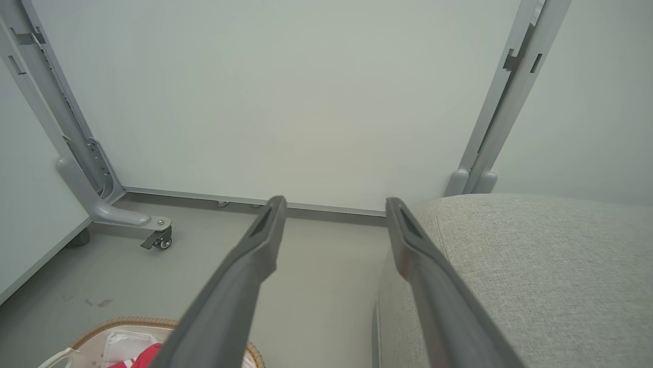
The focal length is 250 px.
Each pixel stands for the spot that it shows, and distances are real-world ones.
How far are the point at (351, 330) and the point at (530, 274) from each other? Tell me briefly. -> 15.1 inches or so.
How far are the point at (231, 108) and the point at (546, 193) from each other? Tell me briefly. -> 31.2 inches or so.
How far are the point at (441, 85) and the point at (145, 45) from each other? Tell me briefly. -> 24.2 inches or so.
how far past the point at (530, 274) is the point at (266, 340), depth-wise
Answer in a sentence. -> Depth difference is 10.3 inches.
How do the point at (546, 193) and the point at (145, 45) compare, which is closer to the camera? Answer in a sentence. -> The nearer one is the point at (145, 45).
Find the depth of the point at (231, 108). Tell me briefly. -> Roughly 22.3 inches.
How far away does the point at (351, 330) sit from the point where this was shot? Answer in a sentence. -> It's 20.1 inches away.
